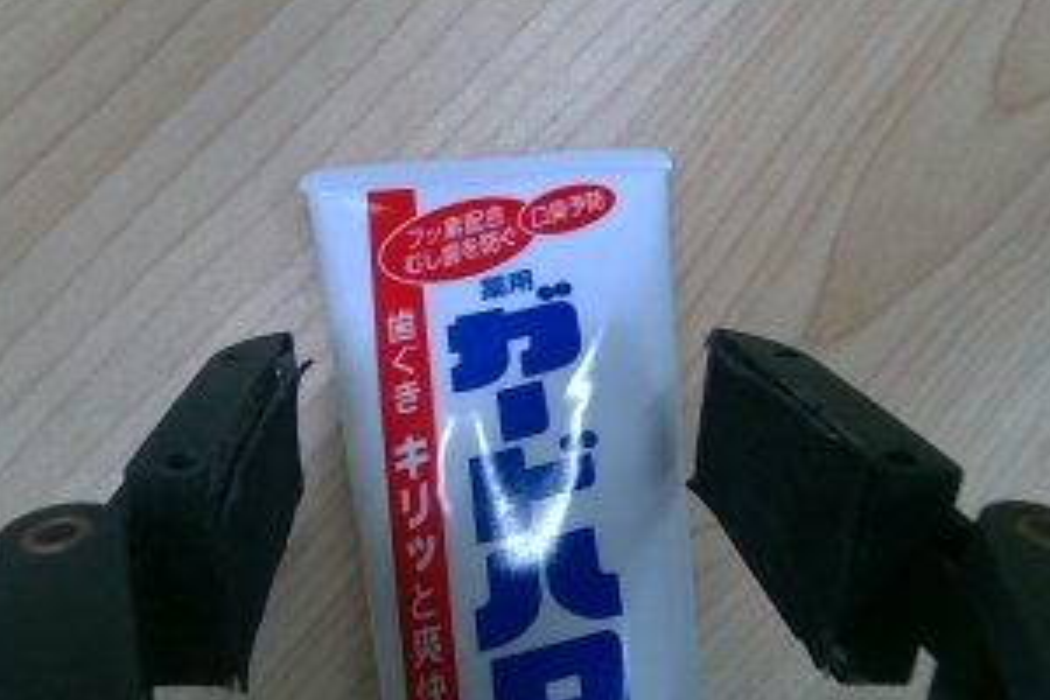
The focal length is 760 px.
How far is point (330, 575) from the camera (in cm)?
12.6
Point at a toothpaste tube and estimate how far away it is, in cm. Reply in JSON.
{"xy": [495, 257], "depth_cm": 11.8}
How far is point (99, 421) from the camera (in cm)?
12.9
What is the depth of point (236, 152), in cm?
13.4
